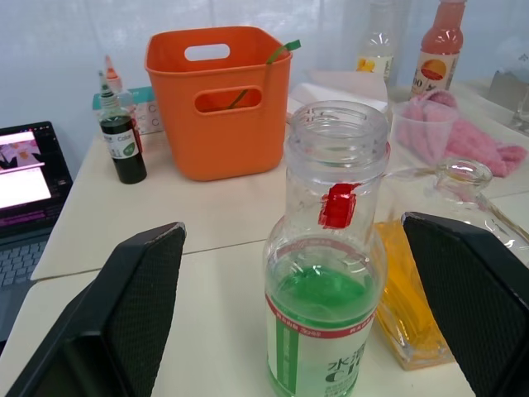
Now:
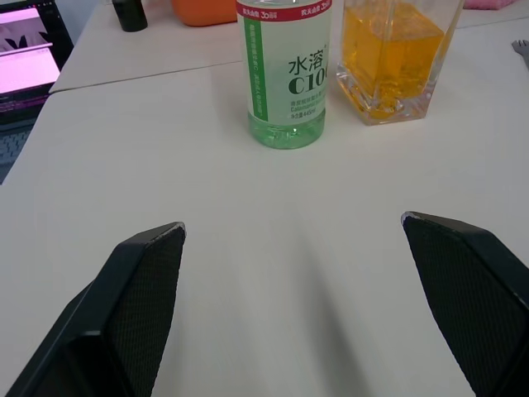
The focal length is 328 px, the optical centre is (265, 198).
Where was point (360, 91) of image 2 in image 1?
[395, 330]
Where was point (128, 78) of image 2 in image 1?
hidden
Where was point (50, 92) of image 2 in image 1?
[34, 279]
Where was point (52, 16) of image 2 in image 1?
[48, 138]
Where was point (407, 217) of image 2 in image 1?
on the gripper
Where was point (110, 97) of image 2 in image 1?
hidden
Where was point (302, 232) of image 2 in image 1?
out of view
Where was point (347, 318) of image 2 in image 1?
out of view
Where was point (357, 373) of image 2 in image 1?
out of view
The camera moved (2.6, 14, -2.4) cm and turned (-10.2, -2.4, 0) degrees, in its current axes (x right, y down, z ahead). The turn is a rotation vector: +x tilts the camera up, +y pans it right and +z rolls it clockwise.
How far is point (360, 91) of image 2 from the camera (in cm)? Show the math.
In image 1: (395, 330)
Lens distortion: small
Without the rotation = (395, 330) rotated by (10.2, 2.4, 0) degrees = (404, 268)
Disparity in y = 268 - 91 = 177 px
Pixels from centre = 268 - 198 = 70 px
Depth = (focal length · move down - pixels from centre · move ahead) / disparity = (328 · 14 - 70 · (-2.4)) / 177 = (4592 - (-168)) / 177 = 4760 / 177 = 26.9 cm
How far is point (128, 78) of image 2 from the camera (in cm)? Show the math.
In image 1: hidden, so can't triangulate
Depth by eye ≈ 36.4 cm
